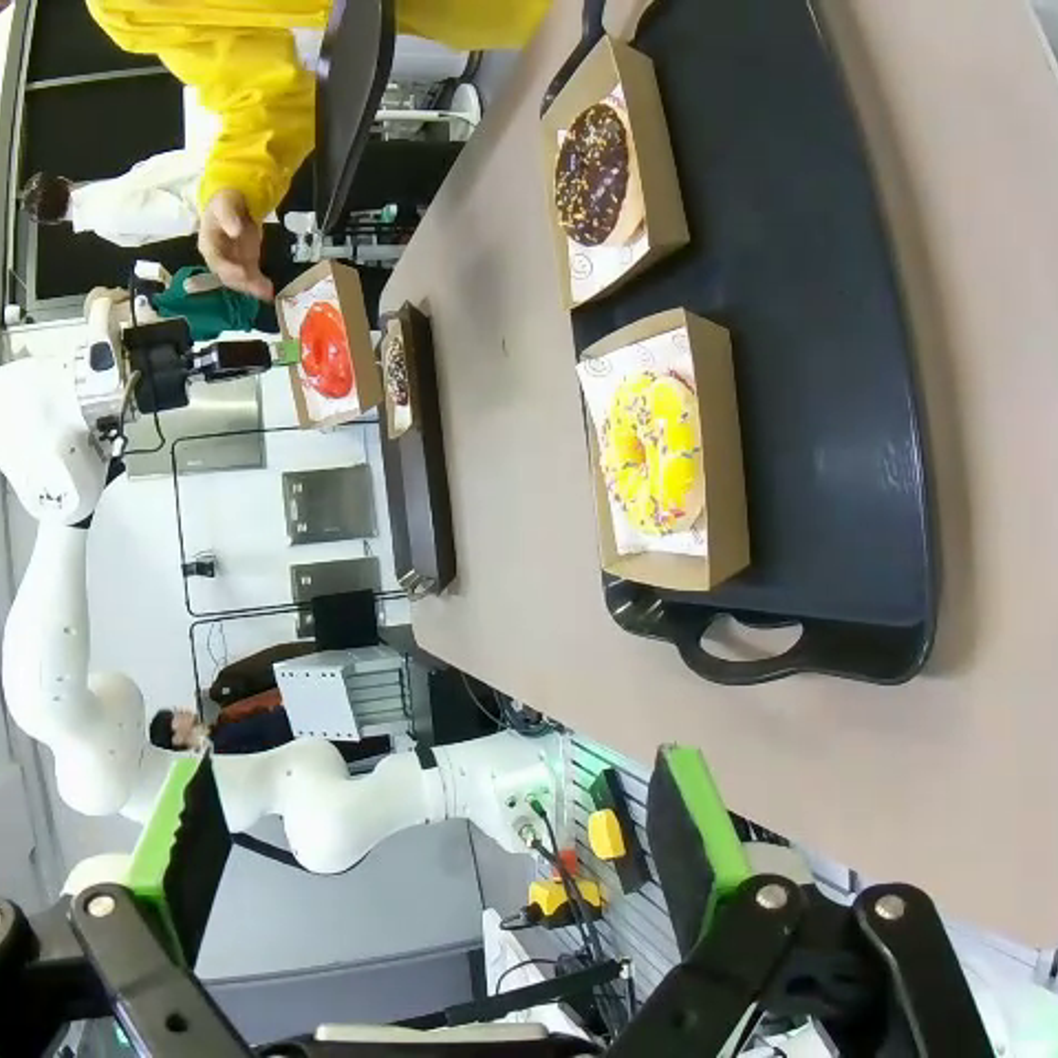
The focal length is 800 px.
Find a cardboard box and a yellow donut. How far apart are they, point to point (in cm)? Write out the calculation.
Cardboard box: pixel (331, 281), depth ≈ 67.4 cm
Yellow donut: pixel (653, 474), depth ≈ 43.1 cm
Offset in the image plane ≈ 28.4 cm
Depth offset = 67.4 - 43.1 = 24.3 cm
Straight-line distance = √(offset in the image plane² + depth offset²) = √(28.4² + 24.3²) = 37.4 cm
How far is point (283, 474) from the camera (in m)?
4.39
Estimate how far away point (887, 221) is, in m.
0.27
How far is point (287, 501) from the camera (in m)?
4.41
